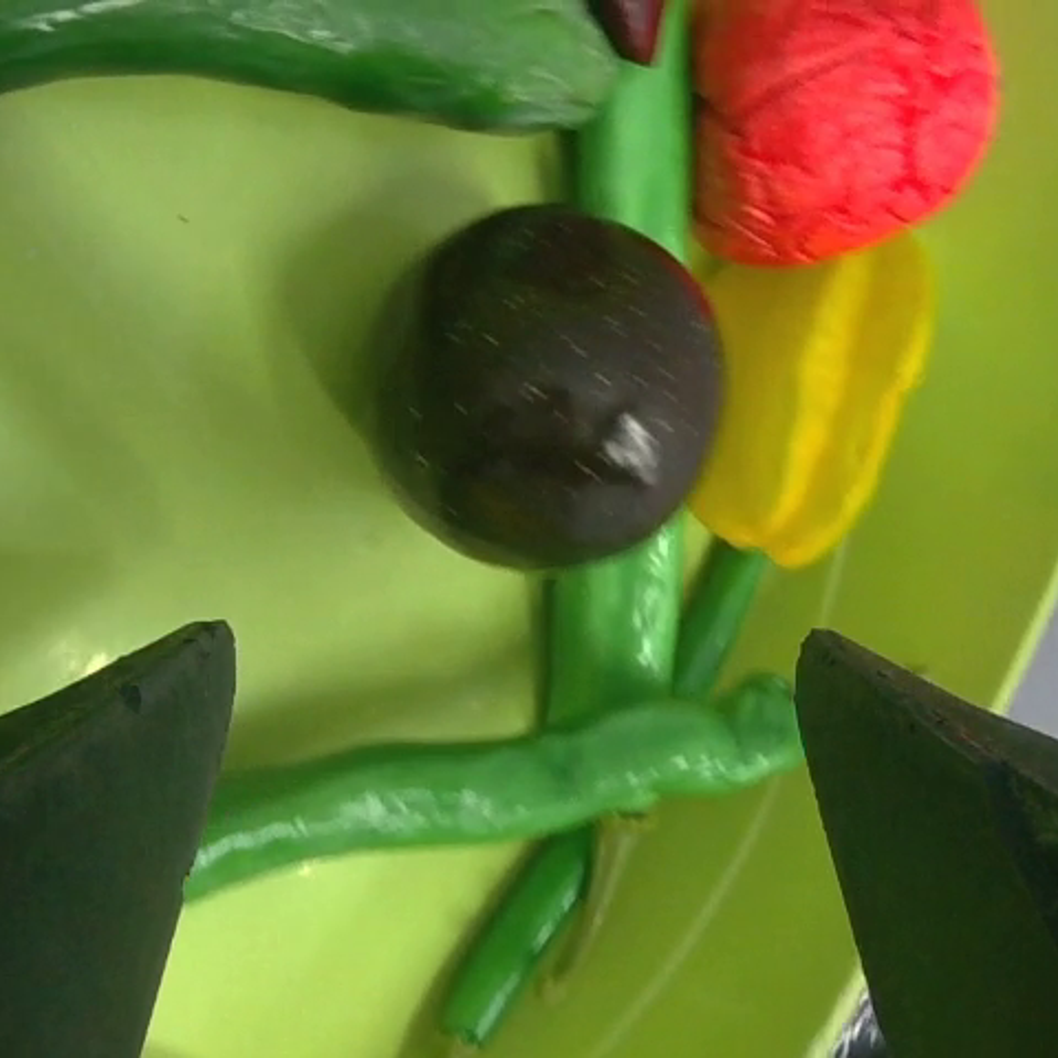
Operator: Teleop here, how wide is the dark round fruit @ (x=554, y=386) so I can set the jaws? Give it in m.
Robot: Around 0.053 metres across.
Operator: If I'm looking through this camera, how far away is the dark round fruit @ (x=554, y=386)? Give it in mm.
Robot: The depth is 147 millimetres.
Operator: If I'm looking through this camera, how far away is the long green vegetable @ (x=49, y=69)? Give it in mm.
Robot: It's roughly 125 millimetres from the lens.
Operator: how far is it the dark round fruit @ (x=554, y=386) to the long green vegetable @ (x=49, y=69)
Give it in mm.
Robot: Close to 81 millimetres.
